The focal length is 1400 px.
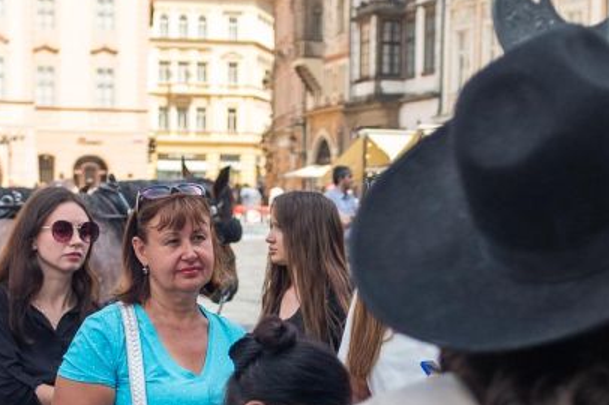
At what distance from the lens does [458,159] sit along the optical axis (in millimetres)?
1590

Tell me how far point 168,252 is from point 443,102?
35.7m

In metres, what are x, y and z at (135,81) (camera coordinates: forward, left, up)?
(67.73, 7.95, 5.68)

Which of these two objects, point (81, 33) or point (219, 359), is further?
point (81, 33)

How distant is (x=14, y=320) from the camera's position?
199 inches

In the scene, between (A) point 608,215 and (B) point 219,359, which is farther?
(B) point 219,359

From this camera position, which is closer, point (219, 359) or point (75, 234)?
point (219, 359)

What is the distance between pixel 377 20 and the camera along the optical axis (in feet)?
142

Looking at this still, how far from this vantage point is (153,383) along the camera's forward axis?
12.9 ft

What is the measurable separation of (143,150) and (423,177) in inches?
2639

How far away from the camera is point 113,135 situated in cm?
6810

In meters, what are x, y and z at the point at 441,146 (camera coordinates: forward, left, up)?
(1.79, -0.18, 0.07)

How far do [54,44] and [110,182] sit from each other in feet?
192

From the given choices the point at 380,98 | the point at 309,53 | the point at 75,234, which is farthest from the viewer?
the point at 309,53

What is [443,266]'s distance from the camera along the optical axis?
5.50 ft

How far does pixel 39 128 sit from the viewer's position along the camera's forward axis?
67.7 metres

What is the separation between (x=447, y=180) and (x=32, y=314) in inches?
140

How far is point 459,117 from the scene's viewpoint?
1.59 meters

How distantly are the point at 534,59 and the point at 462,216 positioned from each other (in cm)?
24

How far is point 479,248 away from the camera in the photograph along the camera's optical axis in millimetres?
1670

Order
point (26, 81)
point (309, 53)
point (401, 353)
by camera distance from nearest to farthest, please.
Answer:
point (401, 353) < point (309, 53) < point (26, 81)

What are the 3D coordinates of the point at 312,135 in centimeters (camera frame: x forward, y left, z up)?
(5356, -33, 252)

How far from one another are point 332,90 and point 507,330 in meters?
50.2
